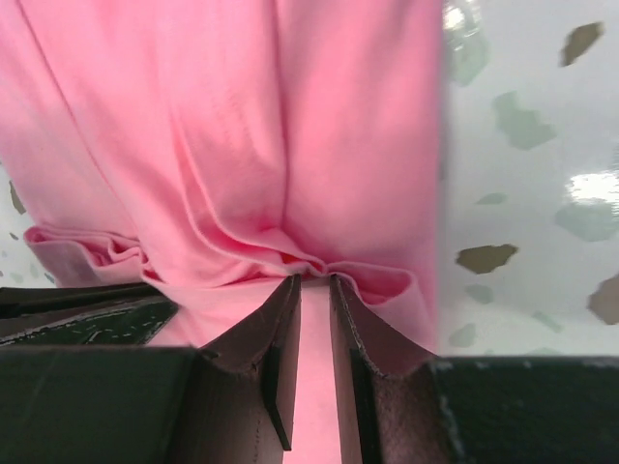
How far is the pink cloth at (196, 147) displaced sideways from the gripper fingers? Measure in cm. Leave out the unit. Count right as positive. -4.3
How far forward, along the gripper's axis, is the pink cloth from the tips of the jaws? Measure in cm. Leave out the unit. 3.4
